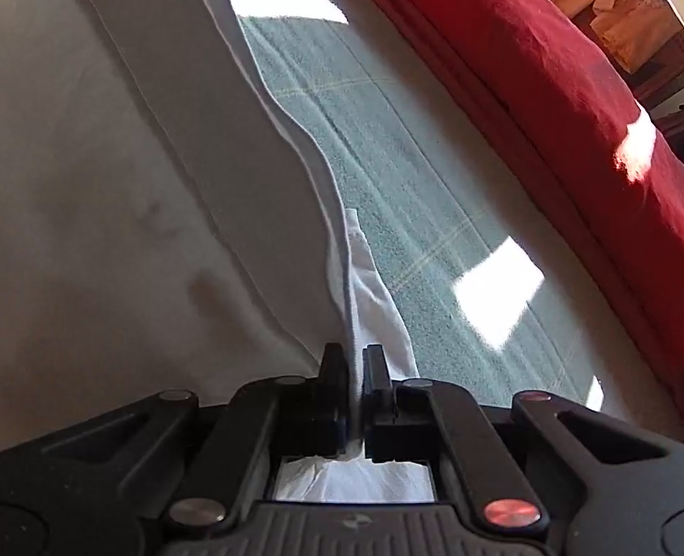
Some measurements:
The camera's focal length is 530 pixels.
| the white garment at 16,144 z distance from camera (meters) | 0.183 |
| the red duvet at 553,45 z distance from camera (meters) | 0.623 |
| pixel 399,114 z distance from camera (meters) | 0.473 |
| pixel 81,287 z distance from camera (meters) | 0.177 |
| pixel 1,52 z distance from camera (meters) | 0.189 |
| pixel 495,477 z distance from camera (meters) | 0.067 |
